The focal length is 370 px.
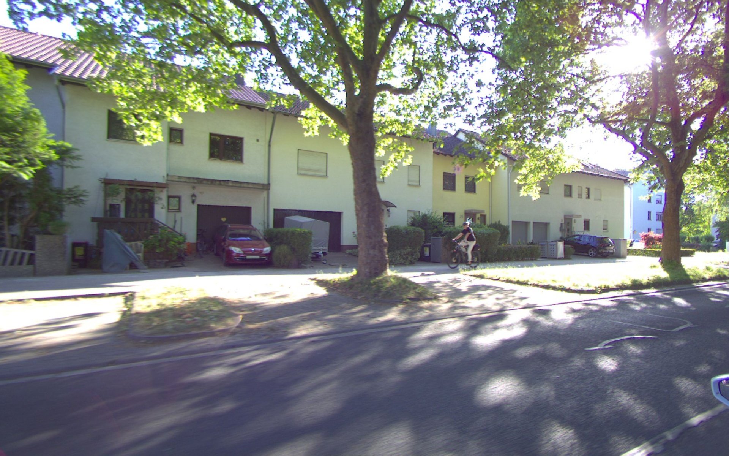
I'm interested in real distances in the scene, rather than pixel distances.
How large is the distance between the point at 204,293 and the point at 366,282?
3.34 m

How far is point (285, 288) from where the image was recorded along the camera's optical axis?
8.58m

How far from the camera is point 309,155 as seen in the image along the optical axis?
20093mm

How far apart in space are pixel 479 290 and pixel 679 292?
214 inches

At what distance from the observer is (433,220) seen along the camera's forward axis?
21107 millimetres

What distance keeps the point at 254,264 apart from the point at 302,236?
6.89ft

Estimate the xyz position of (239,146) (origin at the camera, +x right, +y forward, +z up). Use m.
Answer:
(-6.22, 18.21, 3.96)

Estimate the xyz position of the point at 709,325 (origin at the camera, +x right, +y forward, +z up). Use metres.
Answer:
(5.88, 6.42, -1.55)

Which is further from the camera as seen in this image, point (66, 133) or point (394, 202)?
point (394, 202)

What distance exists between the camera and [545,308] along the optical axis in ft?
23.8

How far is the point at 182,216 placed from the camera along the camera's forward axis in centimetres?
1681

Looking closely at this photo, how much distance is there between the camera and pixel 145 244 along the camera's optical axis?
13522 mm

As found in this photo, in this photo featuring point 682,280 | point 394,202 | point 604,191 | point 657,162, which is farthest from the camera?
point 604,191

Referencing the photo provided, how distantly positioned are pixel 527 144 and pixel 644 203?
67.2 meters

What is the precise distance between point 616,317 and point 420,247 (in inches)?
509

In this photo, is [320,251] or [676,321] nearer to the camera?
[676,321]

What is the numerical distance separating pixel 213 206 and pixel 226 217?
779 mm

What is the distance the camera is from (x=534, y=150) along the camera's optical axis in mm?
19535

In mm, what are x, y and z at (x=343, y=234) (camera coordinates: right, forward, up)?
(-1331, 21068, -180)

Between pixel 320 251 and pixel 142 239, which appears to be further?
pixel 320 251

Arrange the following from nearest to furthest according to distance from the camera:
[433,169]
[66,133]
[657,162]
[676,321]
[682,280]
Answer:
[676,321]
[682,280]
[66,133]
[657,162]
[433,169]

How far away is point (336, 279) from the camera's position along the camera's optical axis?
9.34m

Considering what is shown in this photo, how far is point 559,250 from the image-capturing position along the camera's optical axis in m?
23.1
